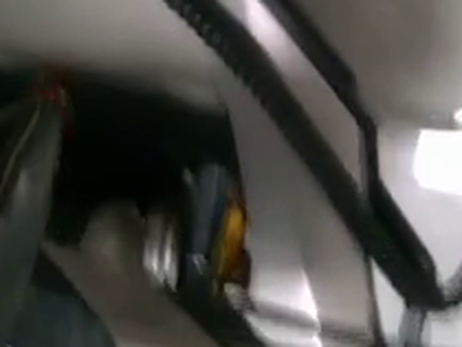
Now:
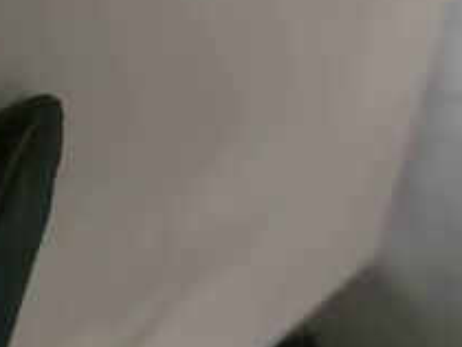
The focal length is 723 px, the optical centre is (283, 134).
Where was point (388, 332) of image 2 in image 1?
out of view
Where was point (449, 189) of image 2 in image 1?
out of view
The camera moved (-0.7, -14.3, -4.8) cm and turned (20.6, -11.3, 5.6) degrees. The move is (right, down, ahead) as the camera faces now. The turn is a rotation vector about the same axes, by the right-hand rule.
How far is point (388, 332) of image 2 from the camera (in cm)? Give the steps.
Same point in image 1: out of view, so can't triangulate
Depth by eye ≈ 75.7 cm
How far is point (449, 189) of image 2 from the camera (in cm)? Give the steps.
Same point in image 1: out of view, so can't triangulate
Depth by eye ≈ 74.1 cm
